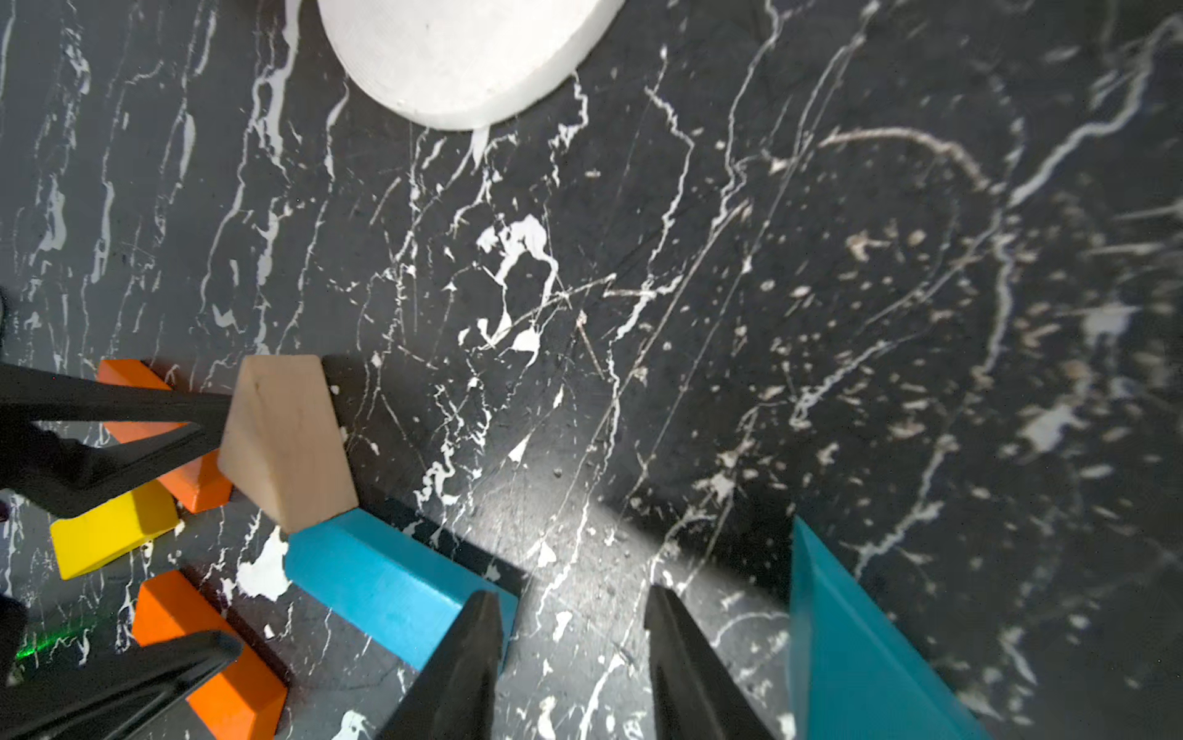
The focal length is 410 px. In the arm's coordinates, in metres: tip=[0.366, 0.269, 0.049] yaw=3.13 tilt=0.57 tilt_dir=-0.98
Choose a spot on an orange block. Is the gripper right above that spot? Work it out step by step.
Orange block: pixel (236, 702)
Spot straight below the gripper: (613, 554)
Error right in the picture ≈ -0.159 m
Error up in the picture ≈ -0.078 m
Picture right, in the arm's axes = (cos(yaw), sin(yaw)) = (cos(3.13), sin(3.13)) = (-1.000, 0.012)
Picture up, in the arm's axes = (-sin(yaw), cos(yaw)) = (-0.012, -1.000)
Move = error right × picture right + error up × picture up = -0.159 × (-1.000, 0.012) + (-0.078) × (-0.012, -1.000) = (0.160, 0.076) m
Goal = tip + move = (0.366, 0.269) + (0.160, 0.076) = (0.526, 0.345) m
Length of the move = √(0.160² + 0.076²) = 0.177 m
Lined up (within 0.02 m)? 0.177 ≥ 0.02, so no
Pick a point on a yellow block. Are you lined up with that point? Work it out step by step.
Yellow block: pixel (100, 535)
Spot straight below the gripper: (613, 554)
Error right in the picture ≈ -0.262 m
Error up in the picture ≈ -0.026 m, after correcting for the viewing angle (in raw pixels, the point is above the landing spot)
Picture right, in the arm's axes = (cos(yaw), sin(yaw)) = (cos(3.13), sin(3.13)) = (-1.000, 0.012)
Picture up, in the arm's axes = (-sin(yaw), cos(yaw)) = (-0.012, -1.000)
Move = error right × picture right + error up × picture up = -0.262 × (-1.000, 0.012) + (-0.026) × (-0.012, -1.000) = (0.262, 0.023) m
Goal = tip + move = (0.366, 0.269) + (0.262, 0.023) = (0.628, 0.292) m
Length of the move = √(0.262² + 0.023²) = 0.263 m
Lined up (within 0.02 m)? 0.263 ≥ 0.02, so no
